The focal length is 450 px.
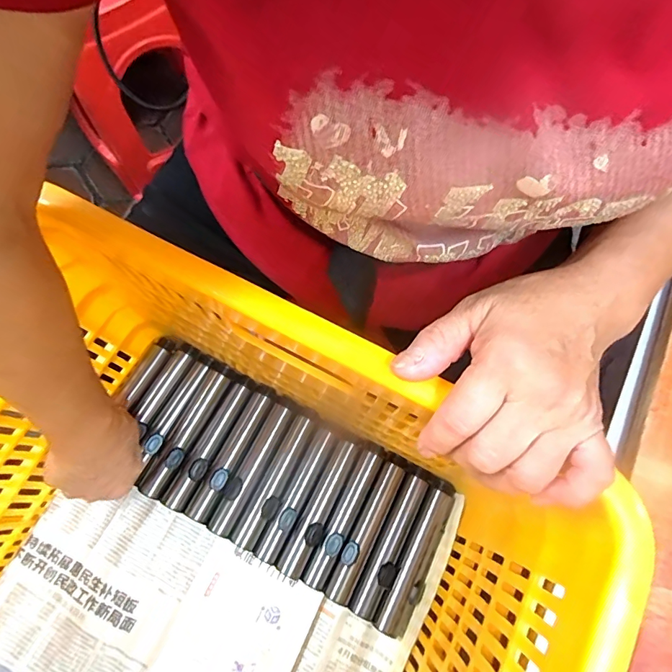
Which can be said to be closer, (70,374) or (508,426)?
(508,426)

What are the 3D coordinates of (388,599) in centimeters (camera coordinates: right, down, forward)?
(5.1, 25.5, 42.8)

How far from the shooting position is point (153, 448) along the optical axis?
459 mm

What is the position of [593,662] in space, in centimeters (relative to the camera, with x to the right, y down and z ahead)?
(11.7, 14.8, 20.1)

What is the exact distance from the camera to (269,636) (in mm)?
432

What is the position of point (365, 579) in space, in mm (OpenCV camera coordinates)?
(29, 237, 432)

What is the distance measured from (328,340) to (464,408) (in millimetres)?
82

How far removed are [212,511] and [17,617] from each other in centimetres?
21.3

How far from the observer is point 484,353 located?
0.694 feet

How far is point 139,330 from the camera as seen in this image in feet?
1.532

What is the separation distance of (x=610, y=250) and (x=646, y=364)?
122 millimetres

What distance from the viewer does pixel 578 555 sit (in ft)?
0.780

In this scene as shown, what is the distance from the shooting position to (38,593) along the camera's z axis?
0.439m

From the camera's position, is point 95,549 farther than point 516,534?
Yes

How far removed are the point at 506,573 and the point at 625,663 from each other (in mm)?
113

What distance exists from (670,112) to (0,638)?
2.085 feet

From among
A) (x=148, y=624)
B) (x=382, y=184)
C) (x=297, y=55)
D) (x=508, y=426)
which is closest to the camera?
(x=297, y=55)

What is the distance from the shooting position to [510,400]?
206mm

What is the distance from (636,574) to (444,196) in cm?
19.7

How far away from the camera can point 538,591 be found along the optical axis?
0.264 metres

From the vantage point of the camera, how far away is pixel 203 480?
0.451 m

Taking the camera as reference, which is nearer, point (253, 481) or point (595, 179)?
point (595, 179)

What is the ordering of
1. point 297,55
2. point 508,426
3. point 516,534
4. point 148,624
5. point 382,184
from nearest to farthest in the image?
1. point 297,55
2. point 382,184
3. point 508,426
4. point 516,534
5. point 148,624
